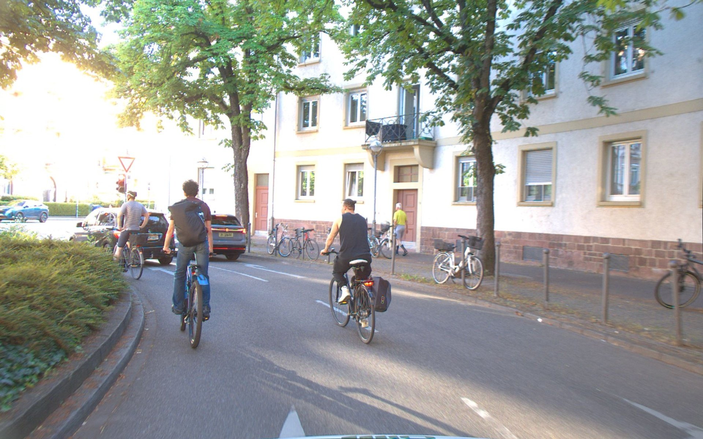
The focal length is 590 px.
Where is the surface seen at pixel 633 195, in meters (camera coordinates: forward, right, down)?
(15.07, 7.03, -0.50)

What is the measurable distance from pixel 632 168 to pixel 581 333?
8.48 m

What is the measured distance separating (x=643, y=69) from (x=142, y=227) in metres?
12.8

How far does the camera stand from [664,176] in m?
14.0

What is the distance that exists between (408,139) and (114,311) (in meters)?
17.8

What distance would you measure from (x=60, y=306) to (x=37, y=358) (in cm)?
130

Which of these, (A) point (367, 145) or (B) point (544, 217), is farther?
(A) point (367, 145)

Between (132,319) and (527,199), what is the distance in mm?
13502

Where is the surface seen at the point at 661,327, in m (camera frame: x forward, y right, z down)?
(8.55, 4.40, 1.54)

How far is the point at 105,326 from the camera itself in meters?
6.37

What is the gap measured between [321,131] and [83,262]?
18.3m

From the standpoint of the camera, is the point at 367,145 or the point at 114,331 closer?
the point at 114,331

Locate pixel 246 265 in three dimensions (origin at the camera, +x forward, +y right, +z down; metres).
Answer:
(17.31, -3.23, 1.39)

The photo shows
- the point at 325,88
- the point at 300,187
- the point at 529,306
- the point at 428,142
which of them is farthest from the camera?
the point at 300,187

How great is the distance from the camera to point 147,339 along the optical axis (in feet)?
23.6

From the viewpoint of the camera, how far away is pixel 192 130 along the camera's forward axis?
31.5m

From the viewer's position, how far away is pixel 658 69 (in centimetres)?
1421

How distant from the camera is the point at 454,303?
10.9 meters

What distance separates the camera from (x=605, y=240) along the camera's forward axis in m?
15.5

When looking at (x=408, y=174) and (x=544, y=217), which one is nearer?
(x=544, y=217)

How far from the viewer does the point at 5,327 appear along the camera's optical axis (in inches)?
182

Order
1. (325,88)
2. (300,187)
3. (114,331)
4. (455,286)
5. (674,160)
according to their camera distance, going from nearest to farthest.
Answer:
(114,331) < (455,286) < (674,160) < (325,88) < (300,187)

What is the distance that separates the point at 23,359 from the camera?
443 centimetres
